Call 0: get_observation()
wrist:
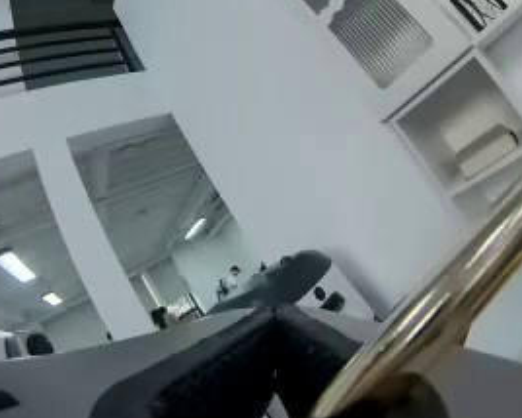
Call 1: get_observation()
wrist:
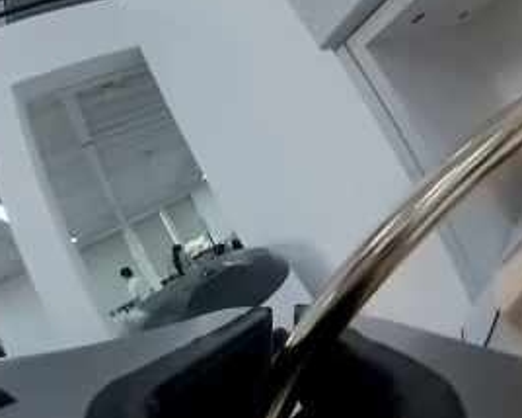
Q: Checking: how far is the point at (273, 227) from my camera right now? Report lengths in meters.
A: approx. 1.19 m
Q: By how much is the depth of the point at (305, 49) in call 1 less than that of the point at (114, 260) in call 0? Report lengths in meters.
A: 0.89 m
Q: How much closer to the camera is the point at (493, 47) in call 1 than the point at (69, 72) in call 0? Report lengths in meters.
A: 1.80 m
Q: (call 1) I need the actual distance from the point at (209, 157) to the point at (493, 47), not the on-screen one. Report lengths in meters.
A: approx. 1.30 m
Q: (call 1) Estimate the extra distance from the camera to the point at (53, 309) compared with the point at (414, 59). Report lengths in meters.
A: approx. 0.94 m
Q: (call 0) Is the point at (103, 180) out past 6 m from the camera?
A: no
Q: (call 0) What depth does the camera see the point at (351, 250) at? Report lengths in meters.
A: approx. 1.34 m
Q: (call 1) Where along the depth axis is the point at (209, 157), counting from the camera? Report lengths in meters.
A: approx. 1.45 m
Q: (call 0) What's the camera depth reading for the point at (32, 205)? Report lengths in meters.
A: approx. 2.41 m
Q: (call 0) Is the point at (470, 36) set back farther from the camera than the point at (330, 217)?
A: no
